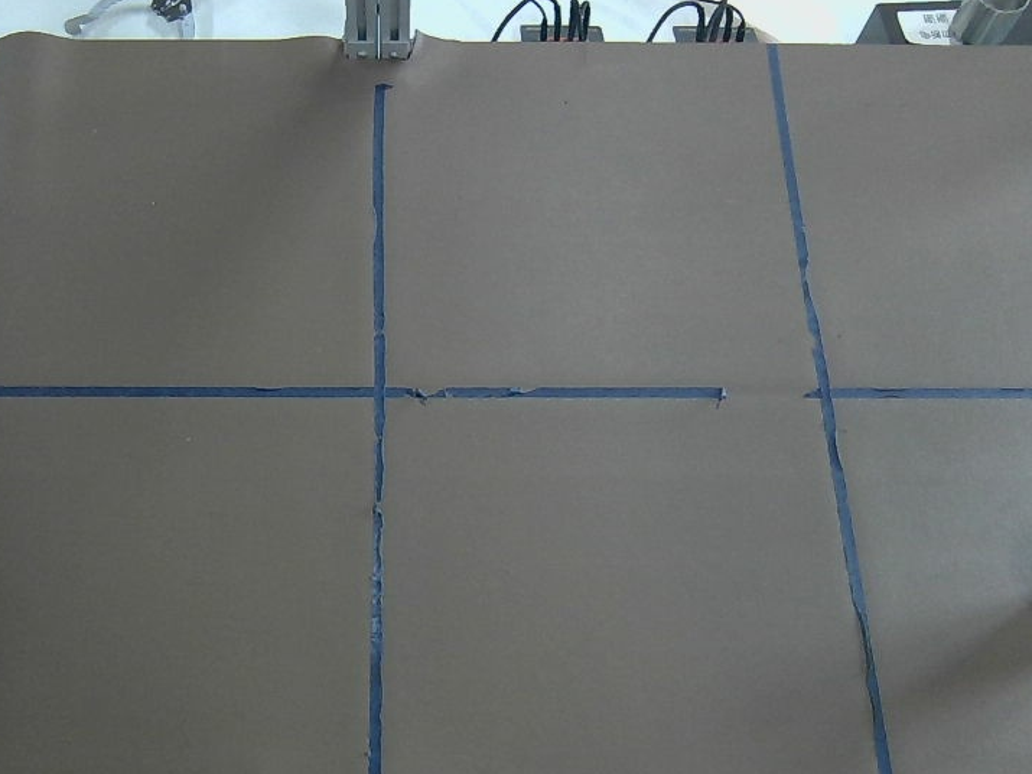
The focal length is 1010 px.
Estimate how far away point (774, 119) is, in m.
1.010
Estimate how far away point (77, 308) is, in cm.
92.9
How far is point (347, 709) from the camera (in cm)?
79.7
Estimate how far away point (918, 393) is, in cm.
89.7
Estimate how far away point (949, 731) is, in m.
0.794
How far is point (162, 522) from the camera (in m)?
0.851
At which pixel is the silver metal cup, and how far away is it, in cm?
(980, 19), 107.4 cm
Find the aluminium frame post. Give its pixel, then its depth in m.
(375, 26), 0.991 m
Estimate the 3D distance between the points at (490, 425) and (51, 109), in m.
0.548
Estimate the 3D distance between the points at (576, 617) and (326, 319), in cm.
35.2
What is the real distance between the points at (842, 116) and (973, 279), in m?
0.214
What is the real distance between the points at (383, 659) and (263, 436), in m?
0.224
